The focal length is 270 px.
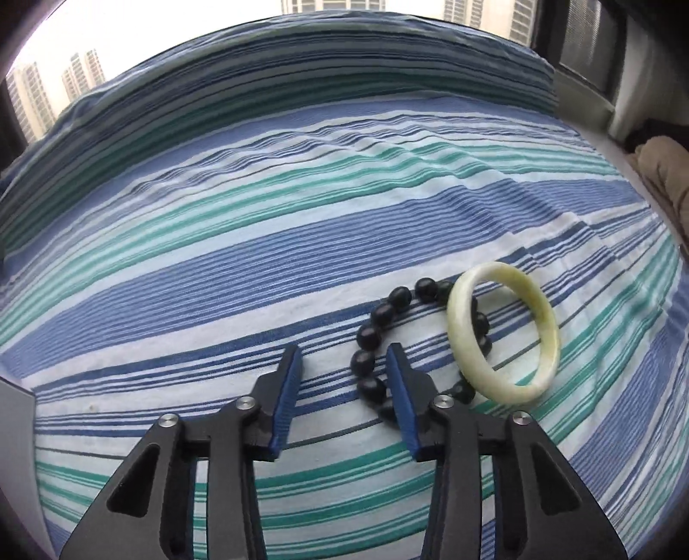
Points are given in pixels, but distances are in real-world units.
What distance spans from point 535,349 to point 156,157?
16.43 inches

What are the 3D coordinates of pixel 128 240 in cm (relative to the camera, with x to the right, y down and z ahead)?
(-18.4, -3.9, 17.3)

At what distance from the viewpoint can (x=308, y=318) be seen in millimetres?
135

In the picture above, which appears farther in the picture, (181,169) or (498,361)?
(181,169)

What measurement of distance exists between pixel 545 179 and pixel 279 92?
326 millimetres

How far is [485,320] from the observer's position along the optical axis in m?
0.123

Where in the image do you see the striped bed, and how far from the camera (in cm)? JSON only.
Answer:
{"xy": [215, 267], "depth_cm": 15.4}

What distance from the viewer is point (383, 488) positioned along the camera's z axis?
0.091 meters

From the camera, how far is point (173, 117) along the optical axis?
0.237m

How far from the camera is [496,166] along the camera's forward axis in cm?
20.5

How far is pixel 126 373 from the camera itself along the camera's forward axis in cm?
11.6

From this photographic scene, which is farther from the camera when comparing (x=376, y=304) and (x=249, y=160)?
(x=249, y=160)

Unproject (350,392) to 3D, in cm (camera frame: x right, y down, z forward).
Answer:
(0.4, 4.9, 11.5)

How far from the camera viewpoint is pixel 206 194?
0.193 metres

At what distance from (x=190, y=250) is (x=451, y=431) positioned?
18.1cm

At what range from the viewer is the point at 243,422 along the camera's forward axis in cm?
6.9

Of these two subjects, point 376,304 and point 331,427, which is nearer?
point 331,427

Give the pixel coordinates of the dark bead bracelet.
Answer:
(376, 341)

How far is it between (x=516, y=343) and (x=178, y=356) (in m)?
0.187
